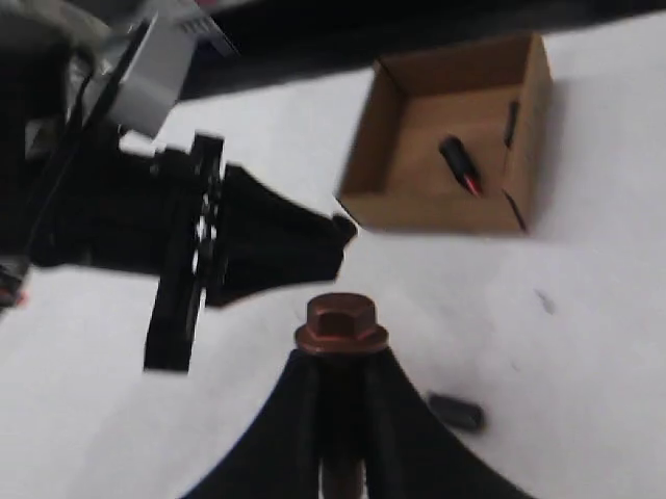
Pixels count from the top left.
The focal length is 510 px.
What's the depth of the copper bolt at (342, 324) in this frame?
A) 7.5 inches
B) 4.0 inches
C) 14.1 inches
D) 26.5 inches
B
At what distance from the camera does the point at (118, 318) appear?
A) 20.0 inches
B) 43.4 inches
A
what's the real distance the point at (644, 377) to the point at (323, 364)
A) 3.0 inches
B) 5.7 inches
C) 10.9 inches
C
